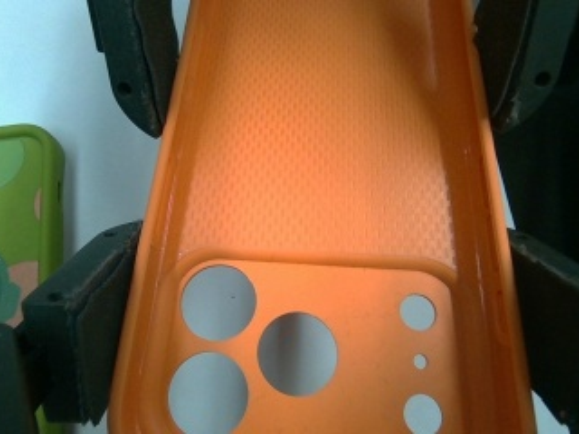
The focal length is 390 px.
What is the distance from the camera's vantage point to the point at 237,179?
90 millimetres

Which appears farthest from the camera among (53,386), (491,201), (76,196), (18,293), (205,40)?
(76,196)

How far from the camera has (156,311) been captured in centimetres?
7.8

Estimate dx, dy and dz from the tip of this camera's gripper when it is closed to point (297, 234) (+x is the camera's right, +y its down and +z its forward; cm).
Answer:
(-0.3, -0.4, -2.8)

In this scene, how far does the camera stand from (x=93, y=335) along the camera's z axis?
0.061 meters

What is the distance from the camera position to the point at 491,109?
0.292 feet

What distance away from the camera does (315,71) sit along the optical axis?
0.333 feet

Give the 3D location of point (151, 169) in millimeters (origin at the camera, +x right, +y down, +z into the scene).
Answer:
(-66, -23, 183)

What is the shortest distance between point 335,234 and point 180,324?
0.038 meters

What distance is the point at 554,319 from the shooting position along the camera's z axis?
0.068 metres

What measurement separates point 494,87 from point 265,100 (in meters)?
0.054

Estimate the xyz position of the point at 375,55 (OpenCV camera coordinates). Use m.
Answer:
(0.022, -0.042, 0.103)

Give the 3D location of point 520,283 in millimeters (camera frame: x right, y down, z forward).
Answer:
(44, 13, 77)

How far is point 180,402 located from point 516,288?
125 millimetres

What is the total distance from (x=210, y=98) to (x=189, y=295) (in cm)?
9.3

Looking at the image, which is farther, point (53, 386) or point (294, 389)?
point (294, 389)

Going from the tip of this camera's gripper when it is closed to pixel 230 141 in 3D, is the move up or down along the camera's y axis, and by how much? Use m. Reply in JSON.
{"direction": "up", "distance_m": 0.025}

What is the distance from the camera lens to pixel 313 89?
0.100m

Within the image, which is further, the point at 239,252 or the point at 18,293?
the point at 18,293

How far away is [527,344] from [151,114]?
0.092 metres

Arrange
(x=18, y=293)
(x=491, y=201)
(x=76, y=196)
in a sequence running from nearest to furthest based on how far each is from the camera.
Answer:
1. (x=491, y=201)
2. (x=18, y=293)
3. (x=76, y=196)

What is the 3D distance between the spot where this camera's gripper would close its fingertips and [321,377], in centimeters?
7.1

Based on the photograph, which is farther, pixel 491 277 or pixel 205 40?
pixel 205 40

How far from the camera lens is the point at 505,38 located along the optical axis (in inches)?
3.46

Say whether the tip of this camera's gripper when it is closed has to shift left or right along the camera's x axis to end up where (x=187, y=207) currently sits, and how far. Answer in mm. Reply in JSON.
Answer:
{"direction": "left", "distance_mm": 28}

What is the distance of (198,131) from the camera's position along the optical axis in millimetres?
94
